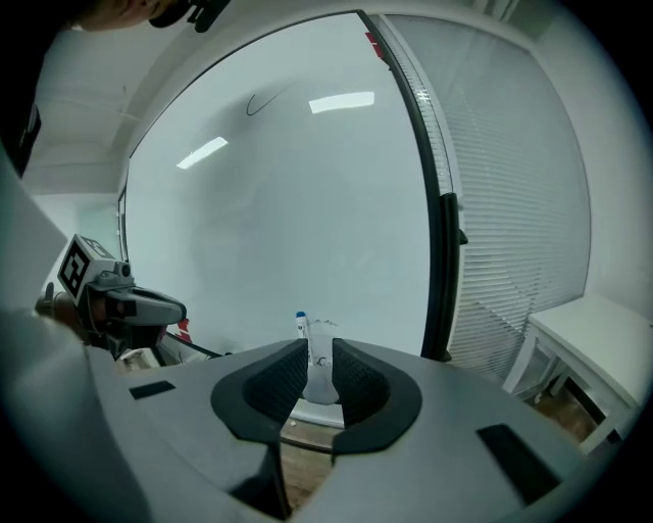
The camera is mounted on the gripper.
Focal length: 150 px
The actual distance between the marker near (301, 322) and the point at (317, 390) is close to 123 mm.
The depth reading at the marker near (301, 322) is 247 mm.
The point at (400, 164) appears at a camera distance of 180 mm.
